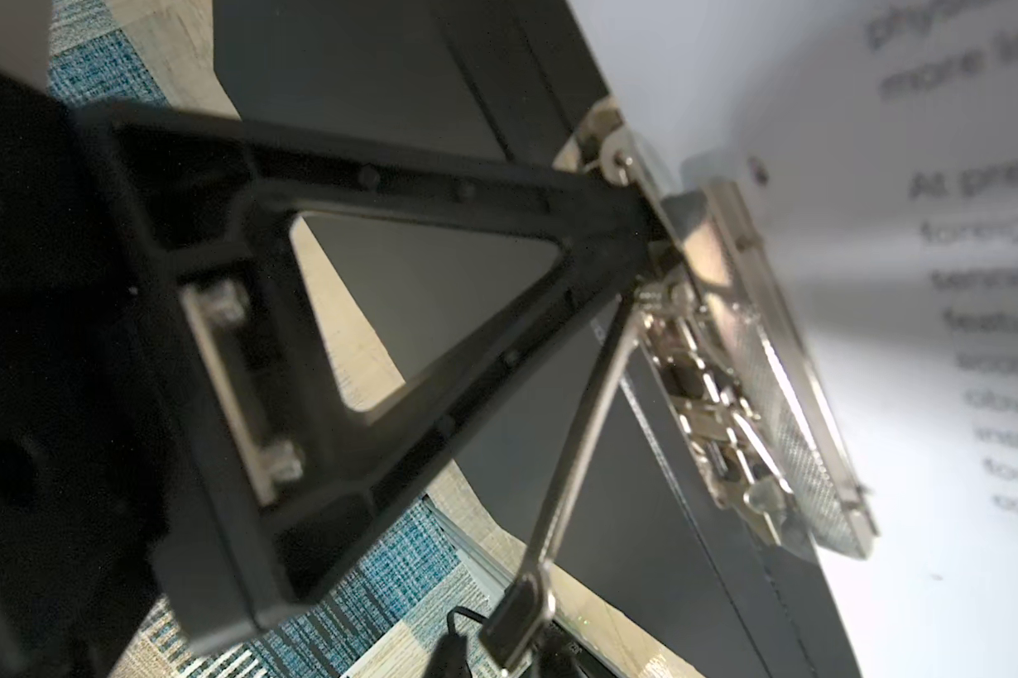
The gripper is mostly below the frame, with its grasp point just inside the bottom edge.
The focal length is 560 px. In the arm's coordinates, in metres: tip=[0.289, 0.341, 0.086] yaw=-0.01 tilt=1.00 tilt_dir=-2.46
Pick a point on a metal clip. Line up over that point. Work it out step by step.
Metal clip: at (746, 389)
Going straight down, the gripper lands at: (723, 438)
Offset right in the image ≈ -0.002 m
Offset up in the image ≈ 0.014 m
Image right, in the arm's axes = (cos(yaw), sin(yaw)) = (cos(-0.01), sin(-0.01)) = (1.000, -0.010)
Image up, in the arm's axes = (-sin(yaw), cos(yaw)) = (0.010, 1.000)
Move = offset right × image right + offset up × image up = -0.002 × (1.000, -0.010) + 0.014 × (0.010, 1.000) = (-0.002, 0.014) m
Target = tip + move = (0.289, 0.341) + (-0.002, 0.014) = (0.287, 0.355) m
Distance to move = √((-0.002)² + 0.014²) = 0.014 m
Lined up before moving (within 0.02 m)? 0.014 < 0.02, so yes
